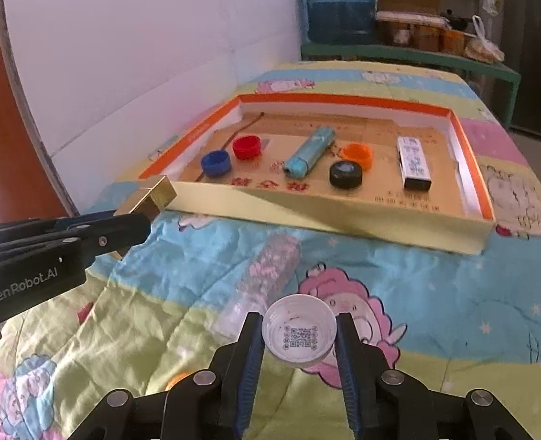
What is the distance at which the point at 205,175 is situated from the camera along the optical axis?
299 millimetres

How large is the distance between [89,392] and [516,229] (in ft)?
1.15

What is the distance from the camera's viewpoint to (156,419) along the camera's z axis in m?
0.06

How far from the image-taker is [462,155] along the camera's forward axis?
248 mm

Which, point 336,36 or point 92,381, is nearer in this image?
point 92,381

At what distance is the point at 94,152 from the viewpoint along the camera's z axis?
310 millimetres

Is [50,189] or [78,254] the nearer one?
[78,254]

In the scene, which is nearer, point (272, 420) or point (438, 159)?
point (272, 420)

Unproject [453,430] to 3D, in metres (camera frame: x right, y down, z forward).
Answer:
(0.048, 0.057, 0.053)

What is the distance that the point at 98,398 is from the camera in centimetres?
13.8

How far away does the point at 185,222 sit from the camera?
0.24m

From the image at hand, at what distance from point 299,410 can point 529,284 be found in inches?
7.16

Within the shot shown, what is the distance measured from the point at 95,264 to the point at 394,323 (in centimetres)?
24.2

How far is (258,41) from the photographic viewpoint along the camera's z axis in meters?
0.65

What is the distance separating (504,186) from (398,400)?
0.918 ft

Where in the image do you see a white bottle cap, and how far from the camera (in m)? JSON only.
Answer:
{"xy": [300, 333], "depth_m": 0.111}

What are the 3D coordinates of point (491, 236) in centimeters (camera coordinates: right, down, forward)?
(17.5, 1.0, 18.7)

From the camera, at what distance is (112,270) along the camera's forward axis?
0.719 feet

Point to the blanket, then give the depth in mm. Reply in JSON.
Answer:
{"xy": [115, 340], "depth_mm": 169}
